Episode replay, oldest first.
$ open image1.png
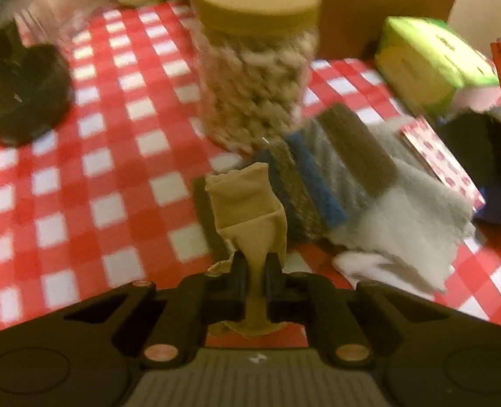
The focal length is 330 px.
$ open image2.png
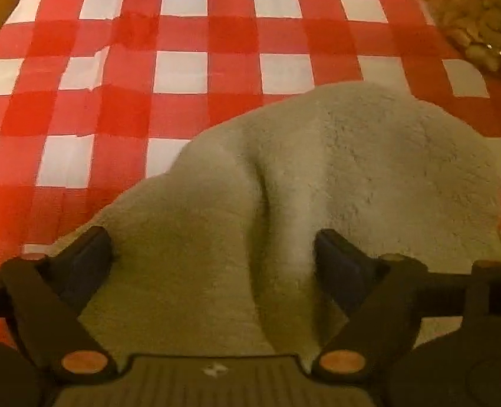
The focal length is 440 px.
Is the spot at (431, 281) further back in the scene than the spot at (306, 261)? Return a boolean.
False

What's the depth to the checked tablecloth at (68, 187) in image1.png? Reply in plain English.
The checked tablecloth at (68, 187) in image1.png lies at roughly 26.4 centimeters from the camera.

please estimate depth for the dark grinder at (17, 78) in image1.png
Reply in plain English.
From where the picture was taken, the dark grinder at (17, 78) in image1.png is about 22.4 centimeters away.

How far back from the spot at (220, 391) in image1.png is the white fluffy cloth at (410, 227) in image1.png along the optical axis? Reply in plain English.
The additional distance from the camera to the white fluffy cloth at (410, 227) in image1.png, beyond the spot at (220, 391) in image1.png, is 15.8 centimeters.

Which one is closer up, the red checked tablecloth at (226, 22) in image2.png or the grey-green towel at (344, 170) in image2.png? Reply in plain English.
Of the red checked tablecloth at (226, 22) in image2.png and the grey-green towel at (344, 170) in image2.png, the shallower in depth is the grey-green towel.

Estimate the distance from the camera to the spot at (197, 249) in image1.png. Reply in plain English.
The camera is separated from the spot at (197, 249) in image1.png by 24.2 centimeters.

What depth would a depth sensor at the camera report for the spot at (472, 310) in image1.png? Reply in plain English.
From the lens, the spot at (472, 310) in image1.png is about 20.9 centimeters away.

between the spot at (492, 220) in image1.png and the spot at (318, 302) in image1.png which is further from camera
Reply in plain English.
Of the two, the spot at (492, 220) in image1.png and the spot at (318, 302) in image1.png, the farther is the spot at (492, 220) in image1.png.

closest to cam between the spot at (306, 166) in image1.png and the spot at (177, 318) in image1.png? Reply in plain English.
Measured from the camera, the closer of the spot at (306, 166) in image1.png and the spot at (177, 318) in image1.png is the spot at (177, 318) in image1.png.

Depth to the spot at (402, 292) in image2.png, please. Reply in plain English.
The depth at the spot at (402, 292) in image2.png is 8.3 centimeters.

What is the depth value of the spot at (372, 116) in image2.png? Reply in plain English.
The image puts the spot at (372, 116) in image2.png at a depth of 15.1 centimeters.

